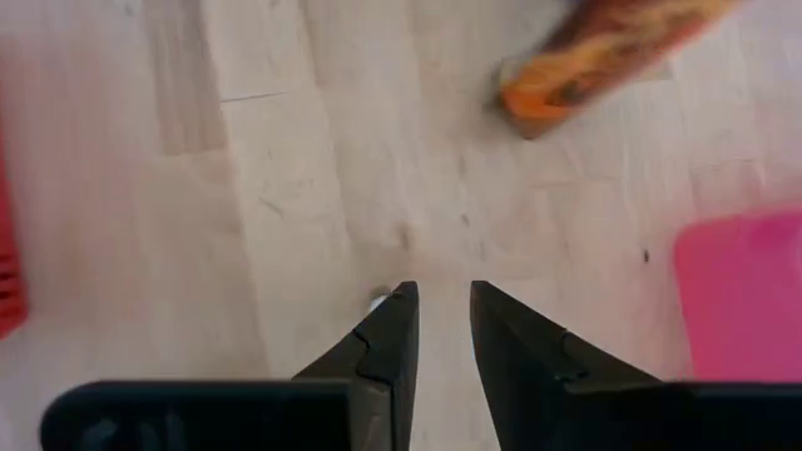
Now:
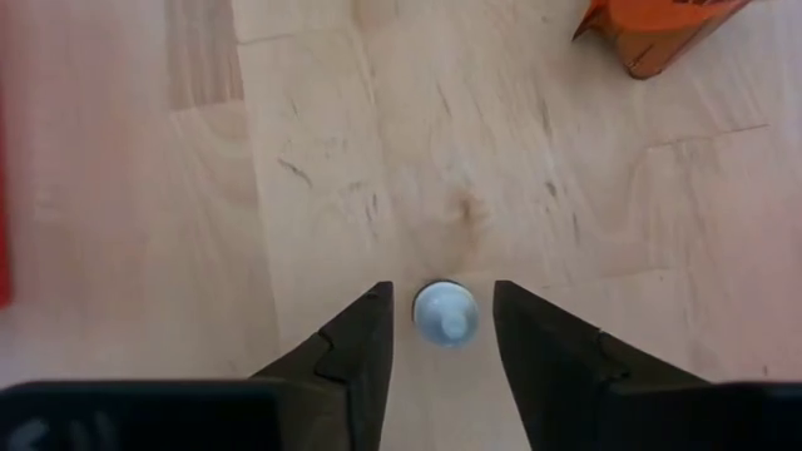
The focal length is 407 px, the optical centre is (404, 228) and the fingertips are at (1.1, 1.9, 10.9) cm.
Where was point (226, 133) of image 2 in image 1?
[212, 176]
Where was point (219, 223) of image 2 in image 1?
[209, 245]
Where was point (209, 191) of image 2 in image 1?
[200, 220]
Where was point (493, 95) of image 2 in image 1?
[424, 150]
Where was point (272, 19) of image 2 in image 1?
[250, 81]
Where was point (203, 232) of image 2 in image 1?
[196, 252]
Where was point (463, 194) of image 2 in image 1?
[402, 225]
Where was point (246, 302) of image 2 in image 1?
[233, 304]
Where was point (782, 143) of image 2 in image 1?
[622, 191]
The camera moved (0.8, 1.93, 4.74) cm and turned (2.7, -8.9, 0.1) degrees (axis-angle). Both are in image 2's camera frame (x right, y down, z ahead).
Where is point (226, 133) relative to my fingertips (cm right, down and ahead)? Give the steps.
Same point in image 1: (212, 176)
Lens distortion: small
With the camera's turn undone = (212, 176) rotated by (-2.7, 8.9, -0.1) degrees = (285, 198)
Parallax in y = 198 - 133 = 65 px
Pixels from centre = 198 - 228 = -30 px
Depth = (focal length * move down - pixels from centre * move ahead) / parallax = (407 * 1.93 - (-30) * 4.74) / 65 = (785.51 - (-142.2)) / 65 = 927.71 / 65 = 14.3 cm
Right of the camera = (x - centre x) * depth / focal length = (226 - 404) * 14.3 / 407 = -6.3 cm
Down from the camera = (y - centre y) * depth / focal length = (133 - 228) * 14.3 / 407 = -3.3 cm
Offset = (right, down, depth) - fingertips = (-6.3, -3.3, 14.3) - (1.1, 1.9, 10.9) = (-7.4, -5.2, 3.4) cm
Would closing now pinch that exact spot? no
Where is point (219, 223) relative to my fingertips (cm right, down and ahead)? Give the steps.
Same point in image 1: (209, 245)
Lens distortion: small
With the camera's turn undone = (209, 245) rotated by (-2.7, 8.9, -0.1) degrees = (281, 263)
Parallax in x = 281 - 219 = 62 px
Pixels from centre = 281 - 404 = -123 px
Depth = (focal length * move right - pixels from centre * move ahead) / parallax = (407 * 0.8 - (-123) * 4.74) / 62 = (325.6 - (-583.02)) / 62 = 908.62 / 62 = 14.7 cm
Right of the camera = (x - centre x) * depth / focal length = (219 - 404) * 14.7 / 407 = -6.7 cm
Down from the camera = (y - centre y) * depth / focal length = (223 - 228) * 14.7 / 407 = -0.2 cm
Offset = (right, down, depth) - fingertips = (-6.7, -0.2, 14.7) - (1.1, 1.9, 10.9) = (-7.8, -2.1, 3.8) cm
Would closing now pinch that exact spot? no
